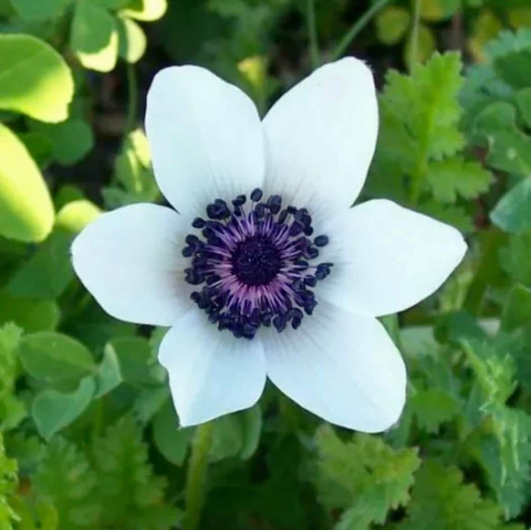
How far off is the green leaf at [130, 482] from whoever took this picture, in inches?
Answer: 11 in.
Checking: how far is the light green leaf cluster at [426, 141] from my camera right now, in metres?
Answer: 0.28 m.
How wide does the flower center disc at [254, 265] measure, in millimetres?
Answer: 21 mm.
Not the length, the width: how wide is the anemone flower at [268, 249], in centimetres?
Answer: 6 cm.
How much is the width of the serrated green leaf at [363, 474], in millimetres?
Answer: 15 mm.
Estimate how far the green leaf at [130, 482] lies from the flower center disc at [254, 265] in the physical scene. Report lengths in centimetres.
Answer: 5 cm.
